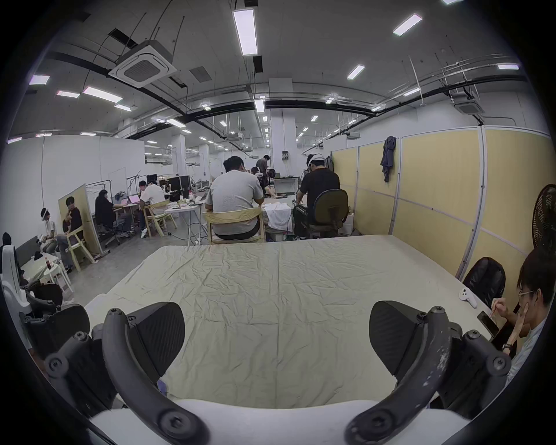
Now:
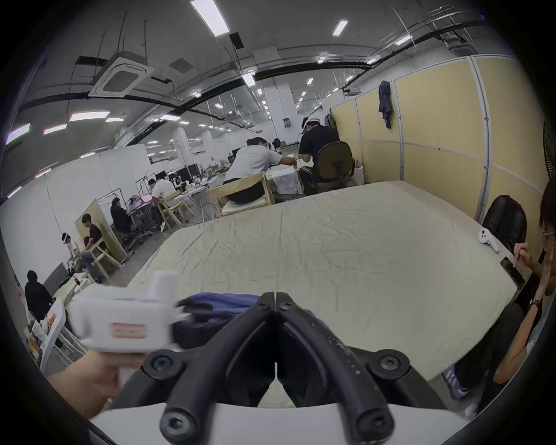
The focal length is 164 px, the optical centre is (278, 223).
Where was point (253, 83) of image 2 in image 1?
[262, 110]
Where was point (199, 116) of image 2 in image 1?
[202, 129]
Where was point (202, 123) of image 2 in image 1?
[203, 136]
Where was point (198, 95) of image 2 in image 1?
[208, 108]
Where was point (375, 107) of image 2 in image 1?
[376, 160]
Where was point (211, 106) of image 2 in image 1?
[216, 122]
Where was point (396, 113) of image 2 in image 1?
[396, 169]
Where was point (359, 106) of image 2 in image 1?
[361, 155]
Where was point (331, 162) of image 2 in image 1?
[328, 207]
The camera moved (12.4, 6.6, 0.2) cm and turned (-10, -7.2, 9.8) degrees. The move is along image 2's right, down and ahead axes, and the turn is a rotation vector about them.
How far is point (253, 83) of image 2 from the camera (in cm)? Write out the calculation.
Same point in image 1: (262, 110)
Lens distortion: too large to triangulate
Depth by eye ~ 434.3 cm
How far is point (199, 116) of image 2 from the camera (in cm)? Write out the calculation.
Same point in image 1: (202, 129)
Lens distortion: too large to triangulate
Depth by eye ~ 649.0 cm
